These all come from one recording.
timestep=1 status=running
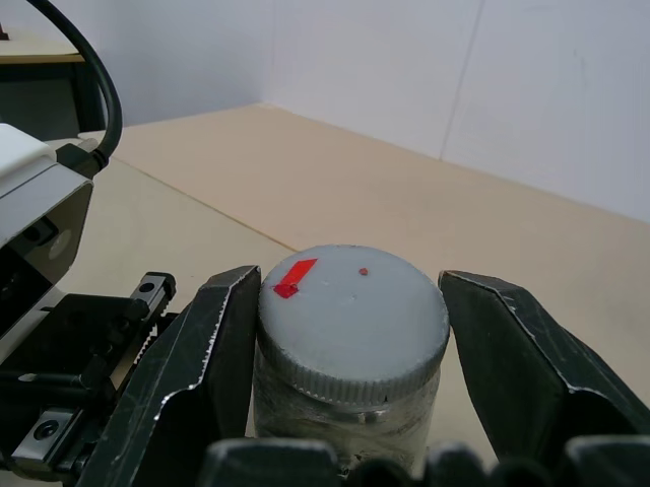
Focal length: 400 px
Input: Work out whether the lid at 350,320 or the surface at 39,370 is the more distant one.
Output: surface at 39,370
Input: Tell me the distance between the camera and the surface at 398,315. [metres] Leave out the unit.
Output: 0.089
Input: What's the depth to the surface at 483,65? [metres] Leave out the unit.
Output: 0.597
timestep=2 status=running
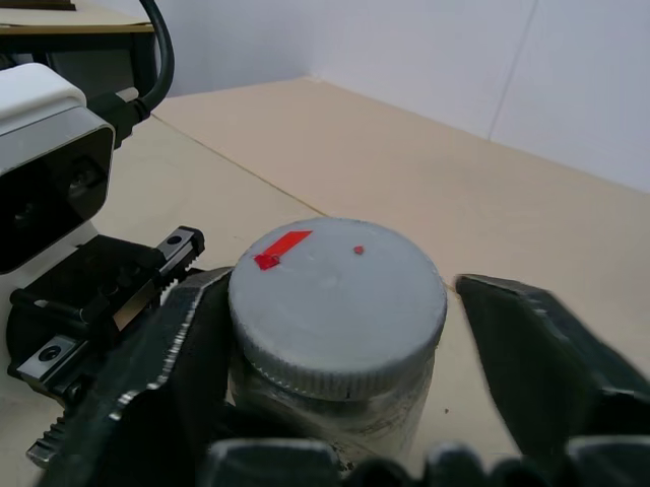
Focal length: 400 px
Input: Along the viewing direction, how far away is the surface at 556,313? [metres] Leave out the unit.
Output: 0.070
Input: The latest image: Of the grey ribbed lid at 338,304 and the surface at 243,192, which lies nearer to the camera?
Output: grey ribbed lid at 338,304
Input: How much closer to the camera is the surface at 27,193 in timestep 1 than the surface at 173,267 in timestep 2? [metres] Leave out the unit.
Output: 0.062
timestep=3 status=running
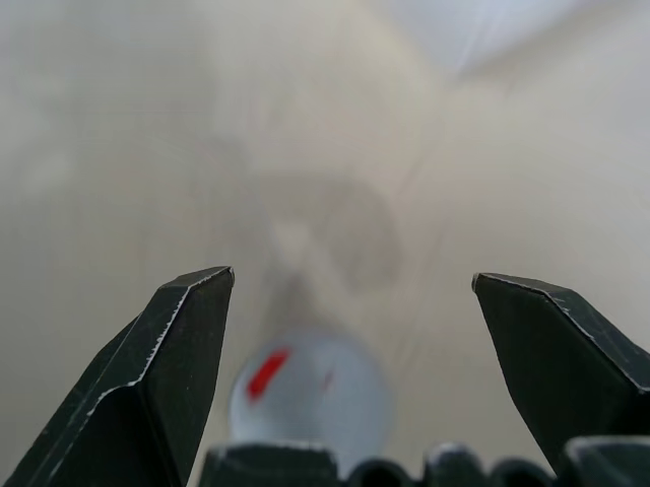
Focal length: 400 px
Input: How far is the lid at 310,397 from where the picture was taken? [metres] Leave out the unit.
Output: 0.130
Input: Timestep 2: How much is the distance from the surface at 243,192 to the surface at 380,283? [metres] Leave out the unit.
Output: 0.363
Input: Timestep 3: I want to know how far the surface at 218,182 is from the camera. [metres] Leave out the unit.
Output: 0.150
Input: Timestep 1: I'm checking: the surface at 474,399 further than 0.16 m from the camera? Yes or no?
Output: No.
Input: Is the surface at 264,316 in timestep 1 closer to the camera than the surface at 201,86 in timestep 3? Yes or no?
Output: Yes.
